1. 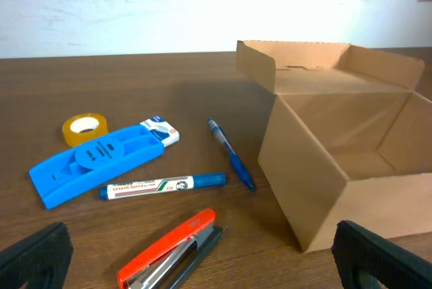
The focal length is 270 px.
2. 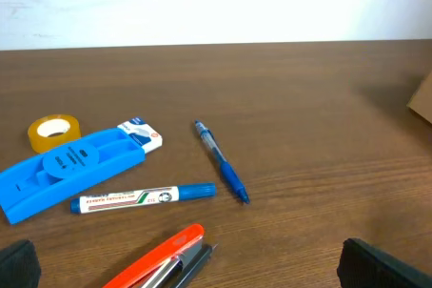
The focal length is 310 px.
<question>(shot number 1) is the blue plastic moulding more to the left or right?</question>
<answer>left</answer>
